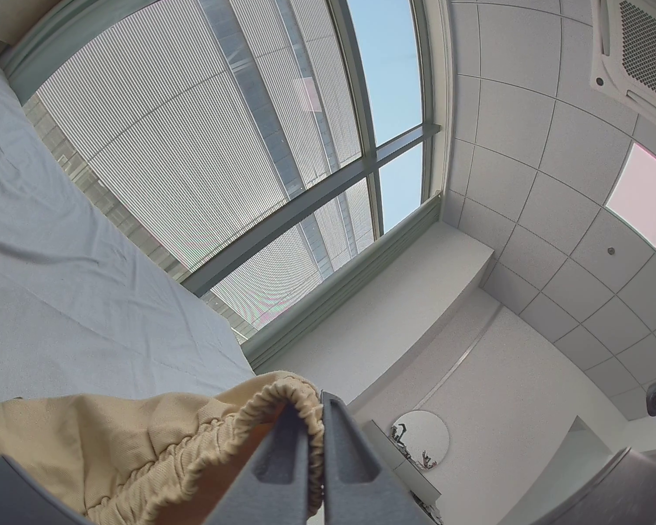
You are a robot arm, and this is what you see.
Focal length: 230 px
pixel column 439, row 117 or pixel column 305, row 108 nearer camera:
pixel column 305, row 108
nearer to lens (pixel column 448, row 225 / pixel column 306, row 158):
pixel column 306, row 158
distance from camera to pixel column 403, row 169 (metres):
2.15
3D dist pixel column 305, row 108 to pixel column 408, row 291 (metres):
1.87
depth reading for pixel column 350, row 98 (metres):
1.42
